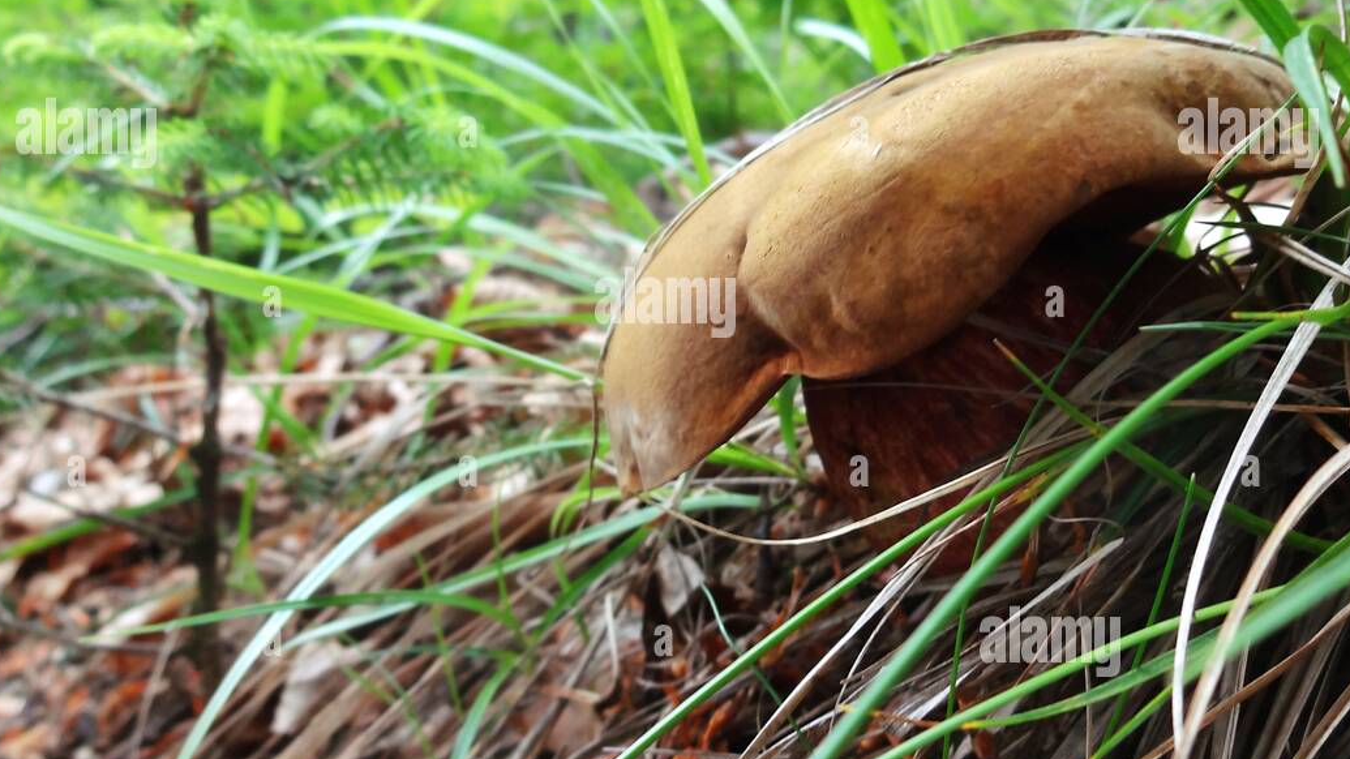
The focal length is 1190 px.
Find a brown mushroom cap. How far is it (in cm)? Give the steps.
Position in the image: (907, 219)
Opposite edges: (607, 382), (1237, 47)
Span in pixels = √((1237 − 607)² + (382 − 47)²) = 714 px
Real span ≈ 11.5 cm
Distance from the camera = focal length × real span / span in pixels = 1190 × 11.5 / 714 = 19.2 cm
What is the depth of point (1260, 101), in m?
0.199
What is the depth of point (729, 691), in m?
0.270
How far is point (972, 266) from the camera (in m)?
0.180
